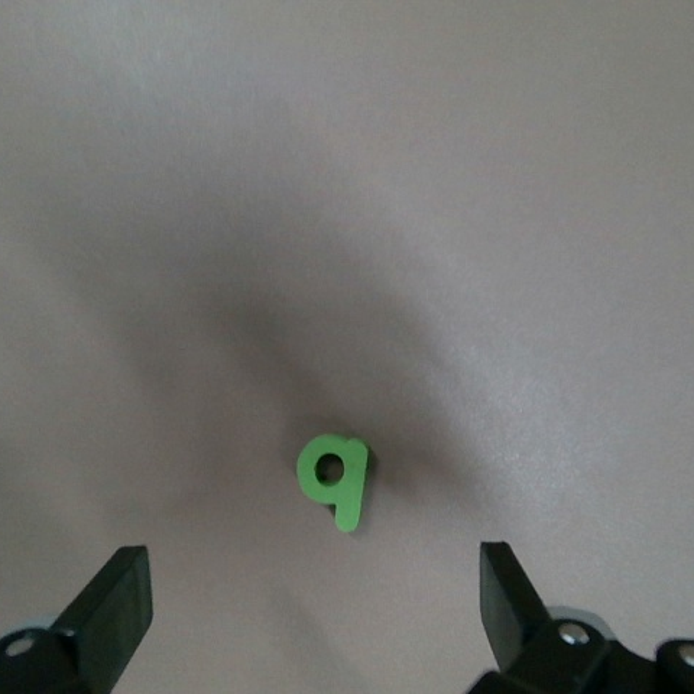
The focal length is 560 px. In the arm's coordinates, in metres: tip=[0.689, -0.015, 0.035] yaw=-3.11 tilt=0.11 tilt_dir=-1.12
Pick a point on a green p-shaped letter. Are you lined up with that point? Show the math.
Green p-shaped letter: at (341, 492)
Where the gripper would land: (327, 511)
Error right in the image ≈ 0.006 m
Error up in the image ≈ 0.009 m
Image right, in the arm's axes = (cos(yaw), sin(yaw)) = (cos(-3.11), sin(-3.11)) = (-1.000, -0.032)
Image up, in the arm's axes = (-sin(yaw), cos(yaw)) = (0.032, -1.000)
Move = error right × image right + error up × image up = 0.006 × (-1.000, -0.032) + 0.009 × (0.032, -1.000) = (-0.006, -0.009) m
Target = tip + move = (0.689, -0.015) + (-0.006, -0.009) = (0.683, -0.024) m
Distance to move = √((-0.006)² + (-0.009)²) = 0.011 m
Lined up (within 0.02 m)? 0.011 < 0.02, so yes
